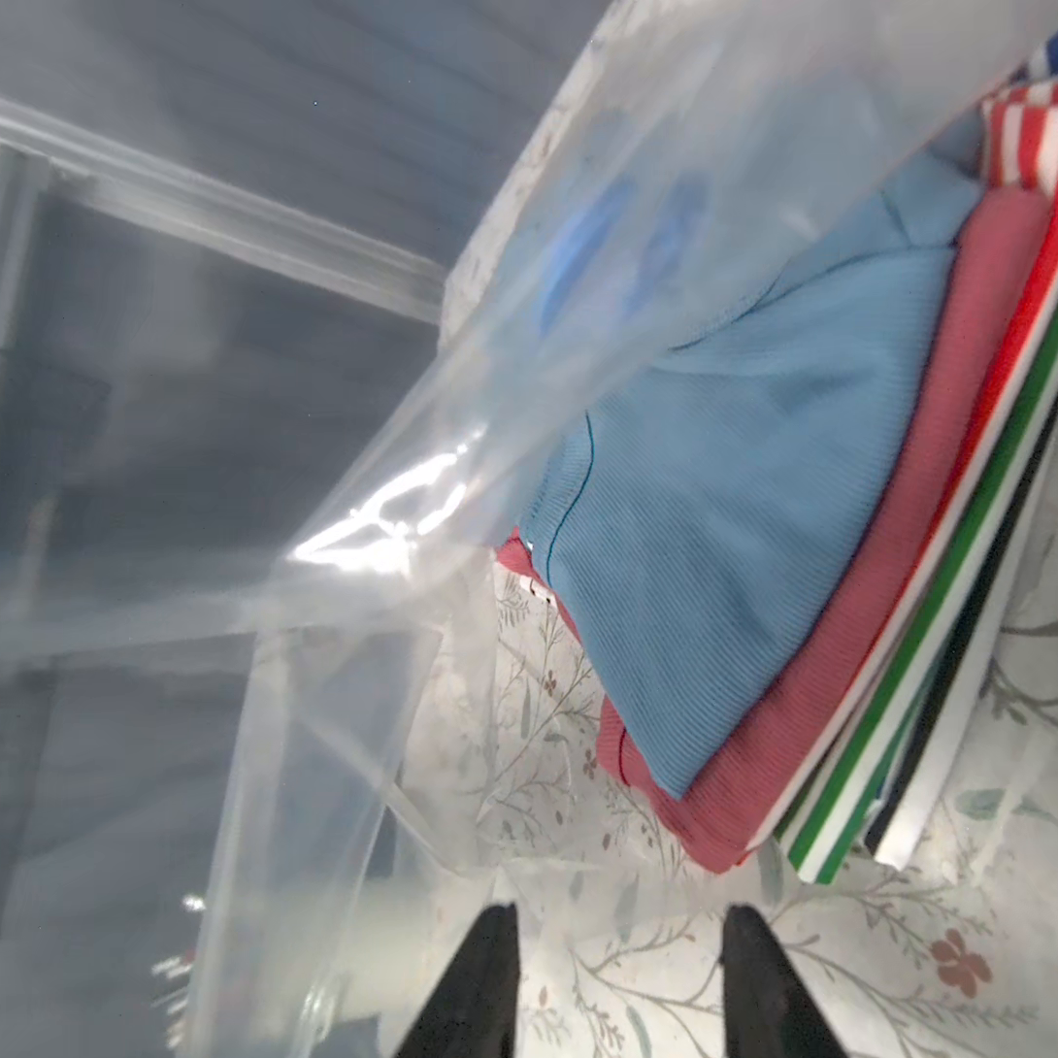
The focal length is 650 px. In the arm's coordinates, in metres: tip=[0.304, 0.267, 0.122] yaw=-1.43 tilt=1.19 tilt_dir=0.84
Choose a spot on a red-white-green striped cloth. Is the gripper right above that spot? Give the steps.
Red-white-green striped cloth: at (1057, 148)
Where the gripper would land: (1038, 895)
Error right in the picture ≈ 0.051 m
Error up in the picture ≈ 0.136 m
Picture right, in the arm's axes = (cos(yaw), sin(yaw)) = (cos(-1.43), sin(-1.43)) = (0.140, -0.990)
Picture up, in the arm's axes = (-sin(yaw), cos(yaw)) = (0.990, 0.140)
Move = error right × picture right + error up × picture up = 0.051 × (0.140, -0.990) + 0.136 × (0.990, 0.140) = (0.142, -0.031) m
Goal = tip + move = (0.304, 0.267) + (0.142, -0.031) = (0.446, 0.236) m
Distance to move = √(0.142² + (-0.031)²) = 0.145 m
Lined up (within 0.02 m)? 0.145 ≥ 0.02, so no
